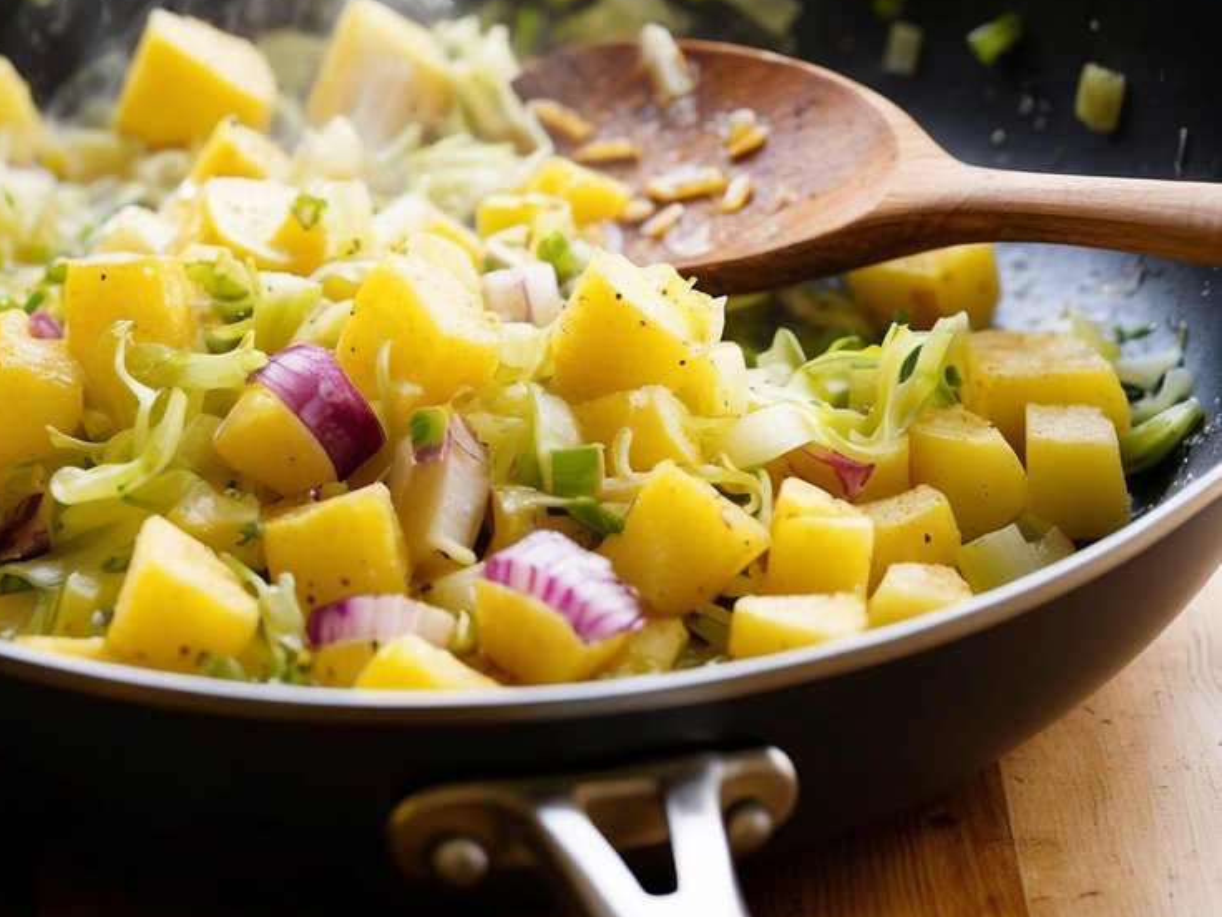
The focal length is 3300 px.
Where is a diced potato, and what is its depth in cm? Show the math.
Pixel: (1035, 377)
Opposite edges: (965, 369), (1121, 389)
Apparent size = √((1121 − 965)² + (389 − 369)²) = 157 px
Physical size ≈ 3.1 cm
Depth = focal length × physical size / apparent size = 3300 × 3.1 / 157 = 65.2 cm
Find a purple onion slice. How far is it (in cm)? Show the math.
Pixel: (568, 583)
Opposite edges: (503, 550), (641, 625)
Apparent size = √((641 − 503)² + (625 − 550)²) = 157 px
Physical size ≈ 2.6 cm
Depth = focal length × physical size / apparent size = 3300 × 2.6 / 157 = 54.6 cm
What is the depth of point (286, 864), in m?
0.531
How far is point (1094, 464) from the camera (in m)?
0.620
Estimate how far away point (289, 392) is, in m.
0.595
